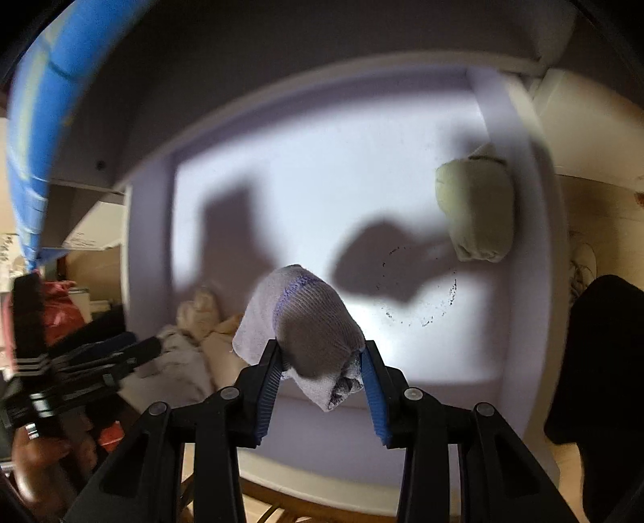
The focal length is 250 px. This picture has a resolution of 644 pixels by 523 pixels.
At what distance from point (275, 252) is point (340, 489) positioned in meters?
0.216

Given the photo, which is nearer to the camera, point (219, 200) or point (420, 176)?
point (420, 176)

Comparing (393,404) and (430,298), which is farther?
(430,298)

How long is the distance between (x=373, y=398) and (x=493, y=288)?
0.518ft

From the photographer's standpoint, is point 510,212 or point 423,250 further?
point 423,250

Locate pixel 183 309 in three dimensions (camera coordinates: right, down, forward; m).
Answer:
(-0.167, 0.035, 0.265)

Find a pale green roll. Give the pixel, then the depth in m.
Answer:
[477, 213], 0.129 m

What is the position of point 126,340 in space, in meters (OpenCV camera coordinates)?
(-0.219, 0.068, 0.209)

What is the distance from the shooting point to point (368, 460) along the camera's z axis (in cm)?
13.6

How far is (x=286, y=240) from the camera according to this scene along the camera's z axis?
0.242 meters

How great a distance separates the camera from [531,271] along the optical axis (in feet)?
0.389

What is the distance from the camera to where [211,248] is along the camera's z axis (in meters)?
0.281

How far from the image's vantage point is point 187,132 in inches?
6.38

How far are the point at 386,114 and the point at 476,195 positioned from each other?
0.131 meters

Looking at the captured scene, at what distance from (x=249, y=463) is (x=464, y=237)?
21.3 cm

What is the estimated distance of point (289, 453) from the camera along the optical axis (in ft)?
0.481

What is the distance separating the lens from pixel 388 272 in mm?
207

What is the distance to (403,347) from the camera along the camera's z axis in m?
0.205

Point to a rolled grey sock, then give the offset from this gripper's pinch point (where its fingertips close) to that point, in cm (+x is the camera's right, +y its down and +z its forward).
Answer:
[306, 318], offset (-0.8, -1.9, -1.5)
